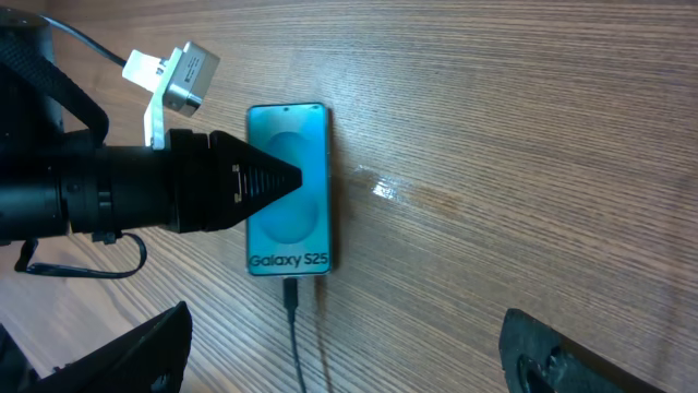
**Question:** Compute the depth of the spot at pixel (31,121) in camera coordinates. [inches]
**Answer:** I'd estimate 7 in.

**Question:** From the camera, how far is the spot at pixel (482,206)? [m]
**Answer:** I'd say 0.24 m.

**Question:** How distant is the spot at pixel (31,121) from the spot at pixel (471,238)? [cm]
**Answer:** 26 cm

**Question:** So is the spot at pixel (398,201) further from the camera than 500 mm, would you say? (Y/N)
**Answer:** N

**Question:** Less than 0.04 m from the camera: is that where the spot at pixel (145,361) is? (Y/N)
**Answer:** N

